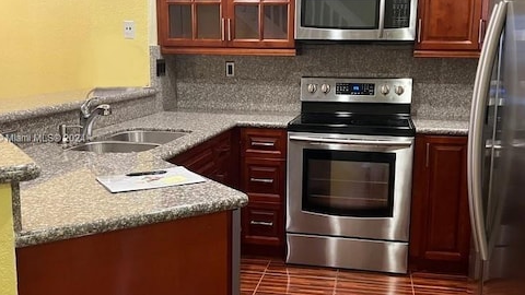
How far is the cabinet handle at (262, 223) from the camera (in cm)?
355.1
